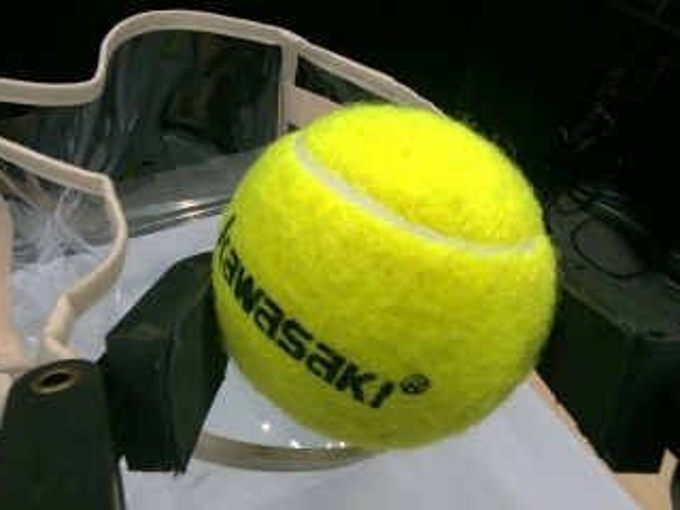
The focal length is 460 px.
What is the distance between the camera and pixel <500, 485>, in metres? 0.326 metres
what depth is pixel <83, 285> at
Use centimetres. 13.7 centimetres
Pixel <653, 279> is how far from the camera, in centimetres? 149.3 centimetres
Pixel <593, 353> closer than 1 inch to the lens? no
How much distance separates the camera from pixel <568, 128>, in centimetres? 160.8 centimetres
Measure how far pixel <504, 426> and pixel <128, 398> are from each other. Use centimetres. 34.9 centimetres
